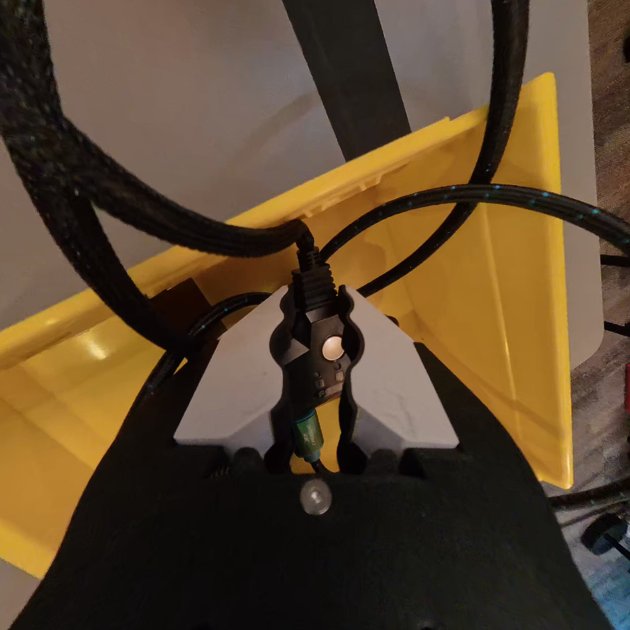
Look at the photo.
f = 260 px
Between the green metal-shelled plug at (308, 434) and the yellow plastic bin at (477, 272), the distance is 0.122m.
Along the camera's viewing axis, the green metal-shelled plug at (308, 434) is 0.142m out.
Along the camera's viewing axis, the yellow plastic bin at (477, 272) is 0.134m out.
